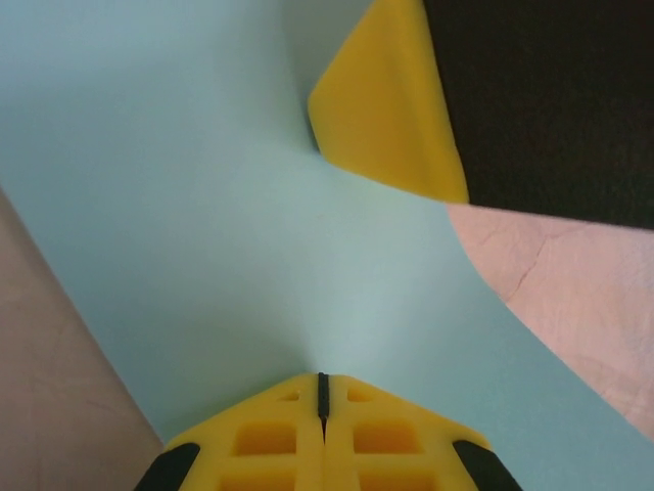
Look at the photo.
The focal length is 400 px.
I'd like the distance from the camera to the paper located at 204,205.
78 millimeters.
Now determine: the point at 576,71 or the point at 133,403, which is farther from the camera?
The point at 133,403.
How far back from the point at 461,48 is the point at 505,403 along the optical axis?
97 millimeters.
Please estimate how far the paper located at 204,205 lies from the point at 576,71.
63 millimeters.
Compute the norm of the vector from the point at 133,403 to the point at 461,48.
78 millimeters.
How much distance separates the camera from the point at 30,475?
64 millimeters.
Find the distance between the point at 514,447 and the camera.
155 millimeters.
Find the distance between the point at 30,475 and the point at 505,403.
146 millimeters.
